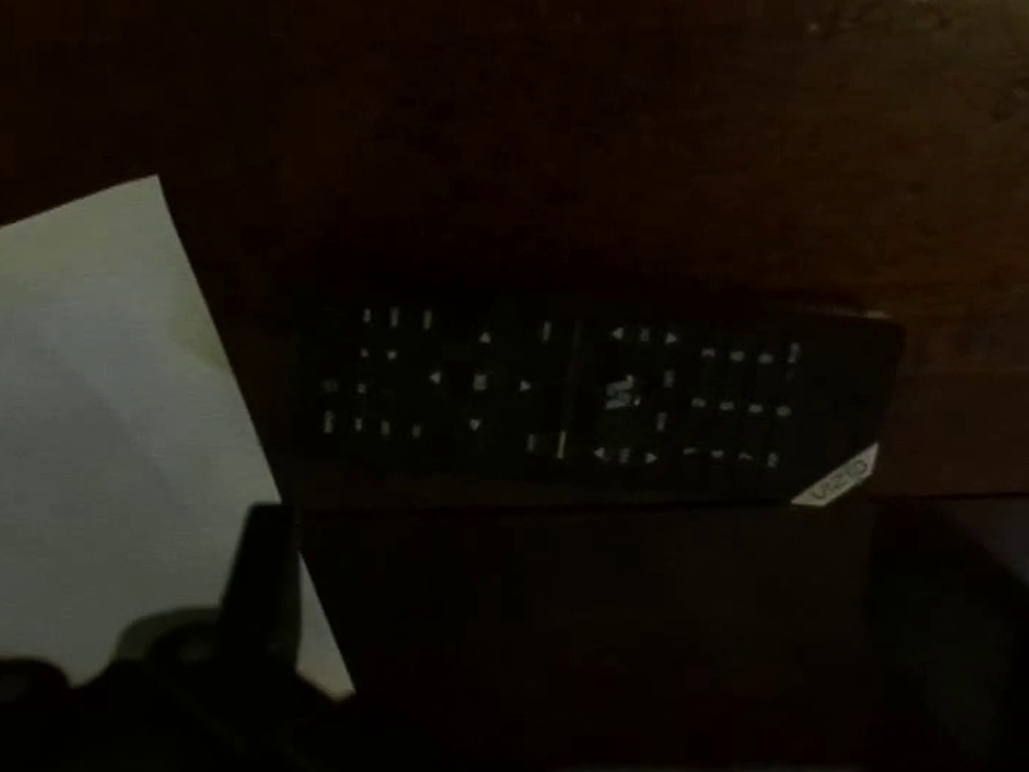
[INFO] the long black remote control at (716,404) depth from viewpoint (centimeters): 28
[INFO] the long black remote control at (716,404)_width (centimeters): 5
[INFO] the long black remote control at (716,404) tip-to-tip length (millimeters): 156
